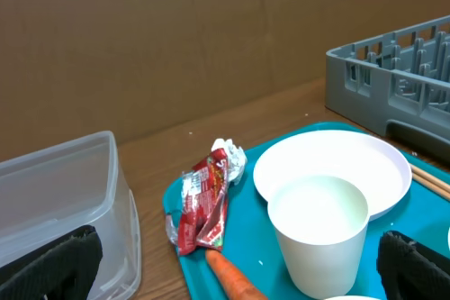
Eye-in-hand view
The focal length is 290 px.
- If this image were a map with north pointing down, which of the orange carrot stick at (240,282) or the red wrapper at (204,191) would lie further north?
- The orange carrot stick.
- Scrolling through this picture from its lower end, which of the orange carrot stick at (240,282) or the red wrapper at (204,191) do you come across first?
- The orange carrot stick.
